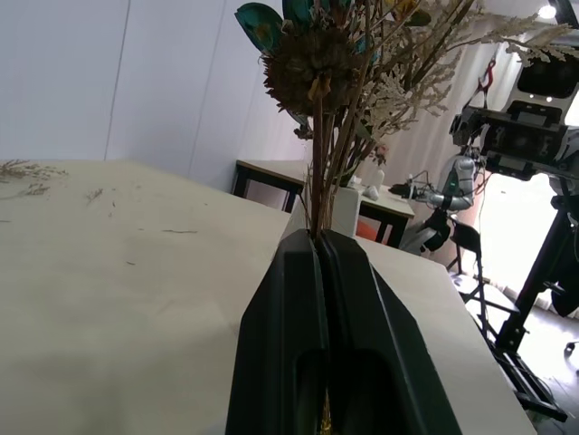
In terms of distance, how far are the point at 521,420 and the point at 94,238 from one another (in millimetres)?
485

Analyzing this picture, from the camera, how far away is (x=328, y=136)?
0.11 m

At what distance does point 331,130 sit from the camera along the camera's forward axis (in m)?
0.11

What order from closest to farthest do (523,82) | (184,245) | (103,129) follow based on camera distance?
(523,82), (184,245), (103,129)

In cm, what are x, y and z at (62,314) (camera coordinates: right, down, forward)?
(-17.6, 7.6, 28.3)

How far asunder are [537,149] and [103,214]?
51.3cm

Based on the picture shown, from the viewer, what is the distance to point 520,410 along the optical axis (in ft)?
1.07

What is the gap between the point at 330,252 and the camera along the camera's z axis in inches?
3.06

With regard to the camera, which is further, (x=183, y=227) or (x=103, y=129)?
(x=103, y=129)

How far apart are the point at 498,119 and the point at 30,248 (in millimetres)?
448

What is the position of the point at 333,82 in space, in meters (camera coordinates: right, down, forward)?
(0.014, -0.040, 0.103)

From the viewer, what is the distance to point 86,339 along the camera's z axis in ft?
0.86

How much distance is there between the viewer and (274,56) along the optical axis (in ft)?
0.34

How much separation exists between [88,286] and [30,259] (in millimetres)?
72

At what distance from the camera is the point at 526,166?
10.12 inches

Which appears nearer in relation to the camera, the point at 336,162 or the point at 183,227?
the point at 336,162

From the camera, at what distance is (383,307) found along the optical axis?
66 mm

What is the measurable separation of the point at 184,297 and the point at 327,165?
0.29 m

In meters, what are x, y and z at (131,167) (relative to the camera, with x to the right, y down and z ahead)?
(-0.362, -0.124, 0.848)

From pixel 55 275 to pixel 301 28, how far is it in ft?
1.11

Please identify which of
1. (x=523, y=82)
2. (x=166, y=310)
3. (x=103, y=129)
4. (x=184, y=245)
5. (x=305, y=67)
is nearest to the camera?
(x=305, y=67)

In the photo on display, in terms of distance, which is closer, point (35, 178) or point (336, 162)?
point (336, 162)

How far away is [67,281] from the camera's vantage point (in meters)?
0.33
